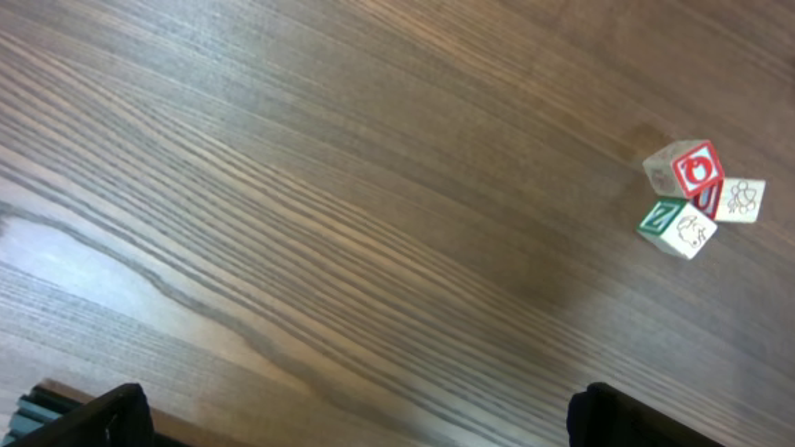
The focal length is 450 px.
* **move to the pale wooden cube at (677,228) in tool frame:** Right by 21.5 cm; down by 5.0 cm; forward by 21.3 cm
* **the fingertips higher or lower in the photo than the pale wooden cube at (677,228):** Lower
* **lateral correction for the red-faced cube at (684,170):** Right
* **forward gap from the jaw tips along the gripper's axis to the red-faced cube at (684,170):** 22.3 cm
